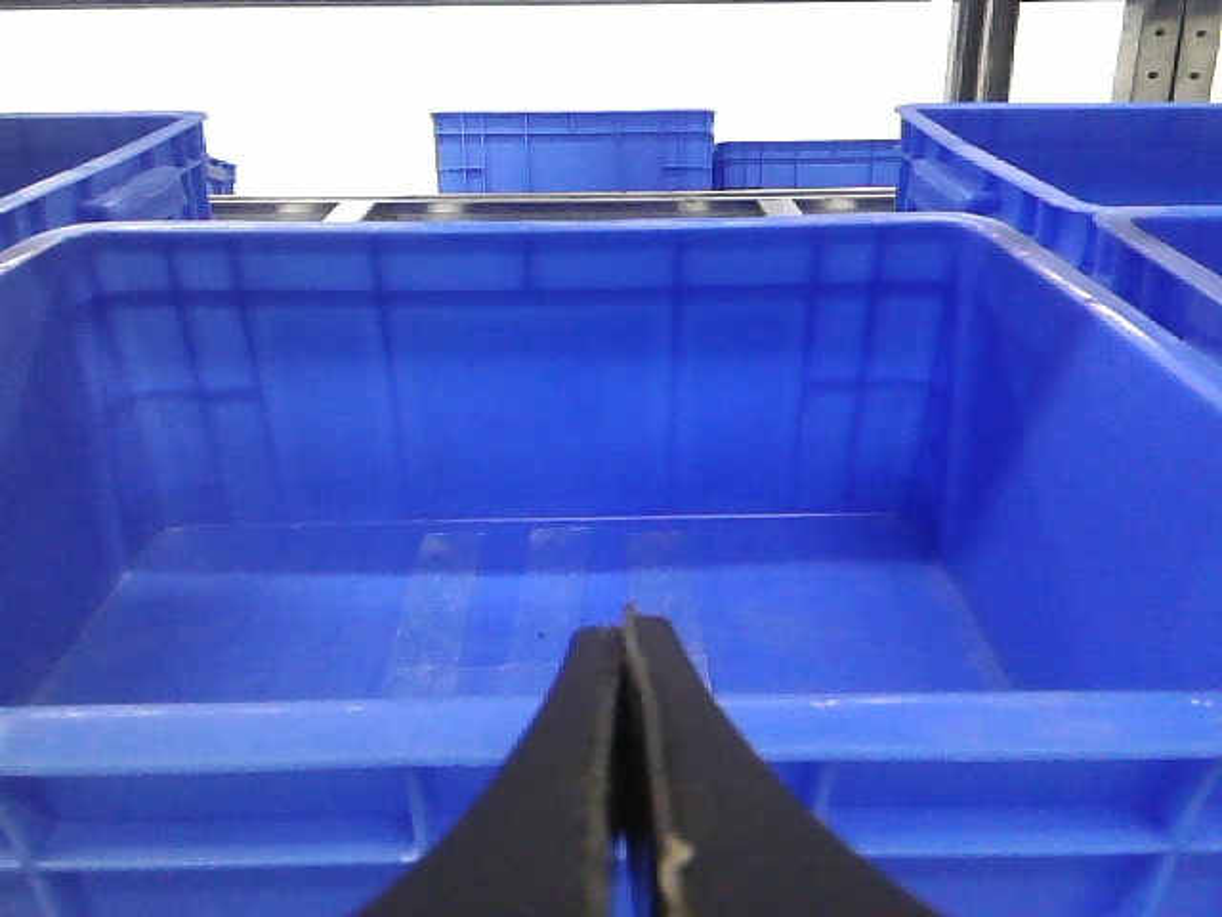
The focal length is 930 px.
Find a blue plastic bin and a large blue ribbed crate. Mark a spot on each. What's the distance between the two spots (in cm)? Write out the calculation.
Blue plastic bin: at (489, 151), depth ≈ 125.4 cm
Large blue ribbed crate: at (333, 472), depth ≈ 46.6 cm
Gap across the image ≈ 40.2 cm
Depth gap = 125.4 - 46.6 = 78.8 cm
Distance = sqrt(gap across the image^2 + depth gap^2) = sqrt(40.2^2 + 78.8^2) = 88.5 cm
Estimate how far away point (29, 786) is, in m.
0.184
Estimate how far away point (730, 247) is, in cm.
41.6
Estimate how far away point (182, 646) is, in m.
0.403
